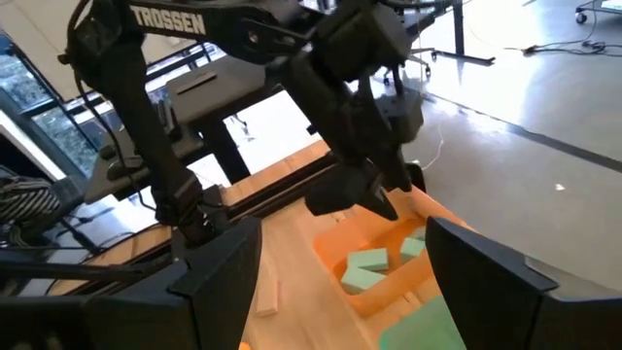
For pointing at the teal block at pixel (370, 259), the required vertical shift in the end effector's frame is down.
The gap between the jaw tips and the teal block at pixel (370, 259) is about 39 cm.
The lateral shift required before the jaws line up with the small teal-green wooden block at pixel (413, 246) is 13 cm right.
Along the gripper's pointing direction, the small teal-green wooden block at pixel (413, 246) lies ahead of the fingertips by 30 cm.
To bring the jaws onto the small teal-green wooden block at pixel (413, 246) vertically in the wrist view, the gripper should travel 20 cm down.
